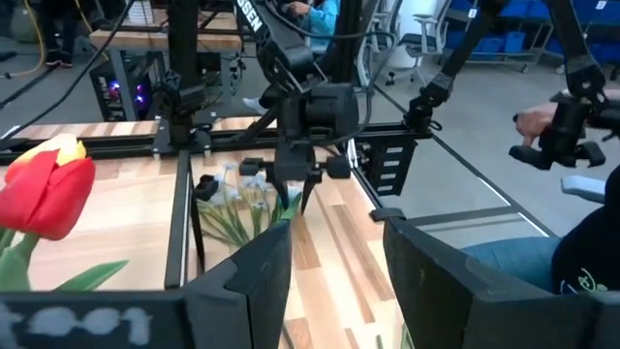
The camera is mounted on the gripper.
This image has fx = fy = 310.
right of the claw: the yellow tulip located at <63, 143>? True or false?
False
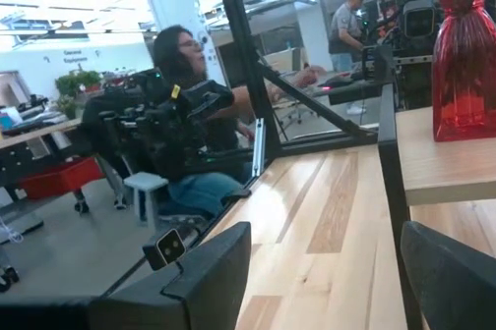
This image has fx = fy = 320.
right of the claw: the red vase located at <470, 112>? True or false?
True
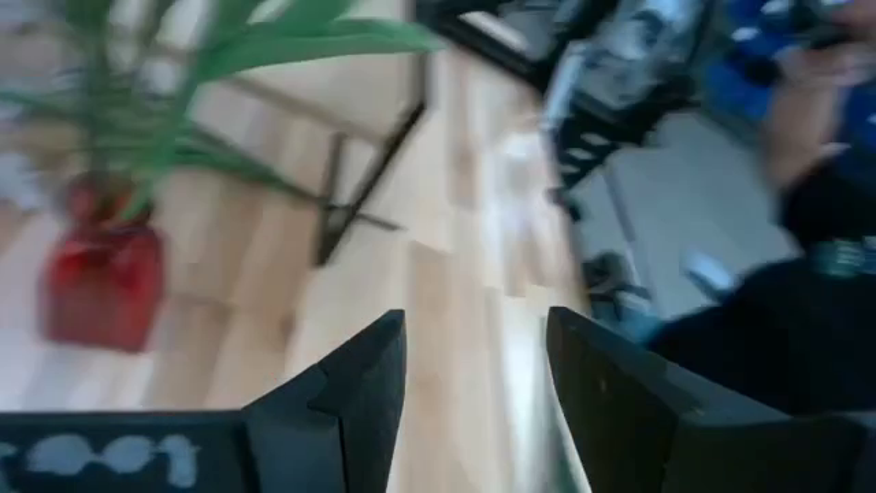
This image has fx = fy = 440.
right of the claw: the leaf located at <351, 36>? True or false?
False
